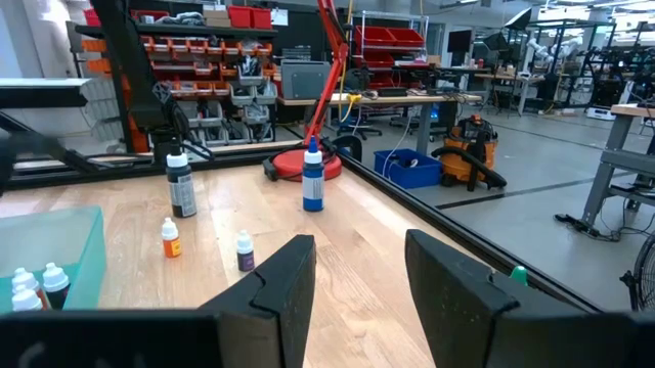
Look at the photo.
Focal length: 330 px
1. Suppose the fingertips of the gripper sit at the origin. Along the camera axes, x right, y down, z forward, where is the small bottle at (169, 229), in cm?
-20.4, 3.5, 29.1
